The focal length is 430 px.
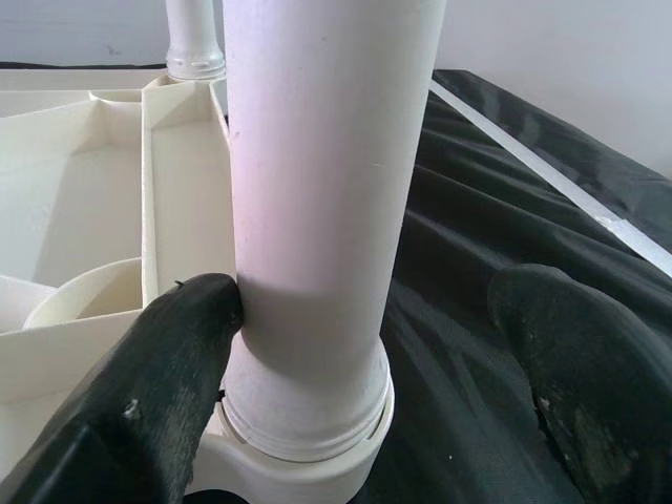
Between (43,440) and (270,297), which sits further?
(270,297)

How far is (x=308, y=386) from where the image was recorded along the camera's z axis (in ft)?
0.328

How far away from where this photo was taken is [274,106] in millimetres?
70

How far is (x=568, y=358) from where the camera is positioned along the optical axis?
0.233 ft

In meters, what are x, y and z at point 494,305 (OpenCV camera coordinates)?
(0.036, 0.013, 0.096)

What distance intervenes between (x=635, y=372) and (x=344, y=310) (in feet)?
0.170

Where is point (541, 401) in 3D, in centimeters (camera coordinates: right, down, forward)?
(3.8, 2.9, 7.9)

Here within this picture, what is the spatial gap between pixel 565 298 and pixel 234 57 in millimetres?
73

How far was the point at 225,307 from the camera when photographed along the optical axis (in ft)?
0.276

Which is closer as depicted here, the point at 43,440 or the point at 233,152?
the point at 43,440

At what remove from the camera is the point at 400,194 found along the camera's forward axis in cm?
8.6

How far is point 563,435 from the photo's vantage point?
2.82 inches

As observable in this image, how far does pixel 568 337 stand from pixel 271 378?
6.4cm

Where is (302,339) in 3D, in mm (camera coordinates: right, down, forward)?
(-8, 21, 94)

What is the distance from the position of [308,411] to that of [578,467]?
5.8cm

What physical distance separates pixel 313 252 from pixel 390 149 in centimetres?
2.4

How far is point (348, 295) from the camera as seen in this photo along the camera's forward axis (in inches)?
3.51

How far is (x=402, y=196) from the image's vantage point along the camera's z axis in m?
0.088

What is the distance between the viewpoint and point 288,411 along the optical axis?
4.04 inches

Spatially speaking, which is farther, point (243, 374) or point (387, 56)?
point (243, 374)

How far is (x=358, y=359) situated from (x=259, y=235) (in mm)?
40
